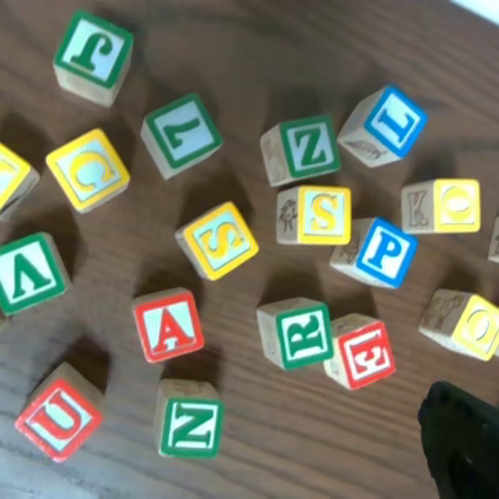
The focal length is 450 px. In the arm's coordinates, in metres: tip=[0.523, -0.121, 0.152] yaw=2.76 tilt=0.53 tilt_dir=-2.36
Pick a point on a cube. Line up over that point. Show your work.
Cube: at (169, 326)
Going straight down, the gripper lands at: (138, 325)
Offset right in the image ~ 0.015 m
Offset up in the image ~ 0.000 m
Image right, in the arm's axes = (cos(yaw), sin(yaw)) = (cos(2.76), sin(2.76)) = (-0.928, 0.372)
Image up, in the arm's axes = (-sin(yaw), cos(yaw)) = (-0.372, -0.928)
Move = offset right * image right + offset up * image up = 0.015 * (-0.928, 0.372) + 0.000 * (-0.372, -0.928) = (-0.014, 0.006) m
Target = tip + move = (0.523, -0.121) + (-0.014, 0.006) = (0.509, -0.115) m
Length of the move = sqrt((-0.014)**2 + 0.006**2) = 0.015 m
Lined up already (within 0.02 m)? 0.015 < 0.02, so yes
